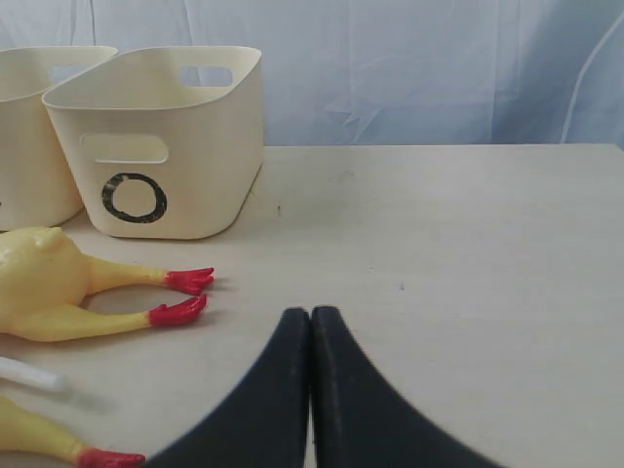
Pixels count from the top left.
Tell me which way, left or right, the TCP should go for the small chicken near (49,277).
left
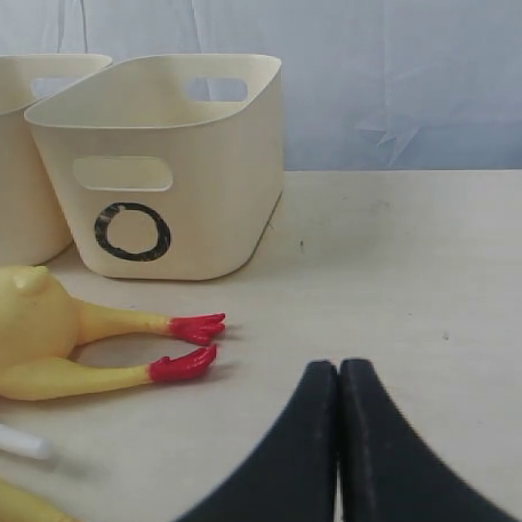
Tell me which way, left or right, the TCP should go for the chicken near (32,324).
left
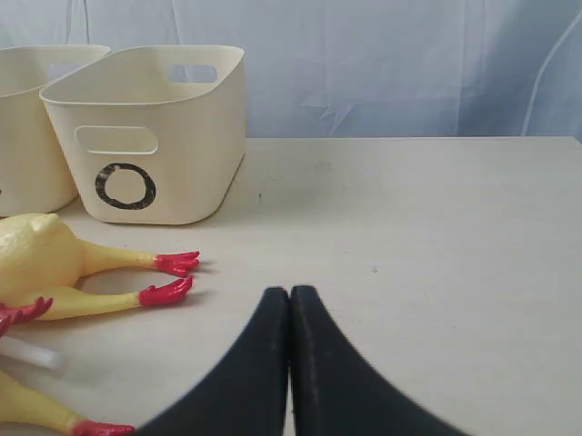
Tell me which way, left or right, the TCP should go for the chicken near (23,404).
left
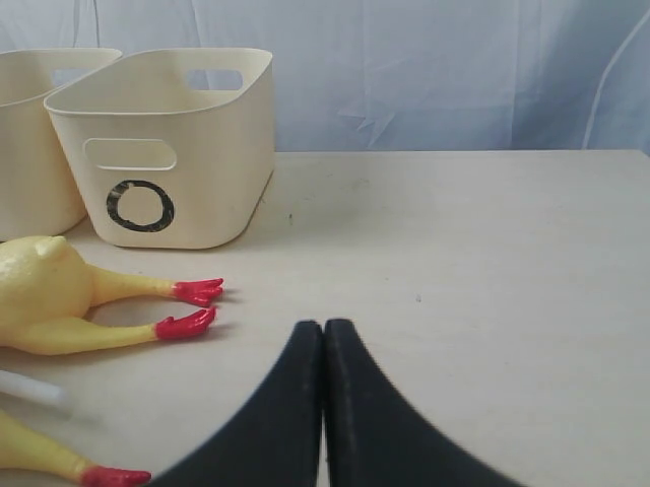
Tell me which way, left or right, the TCP should go for the small chicken.
left
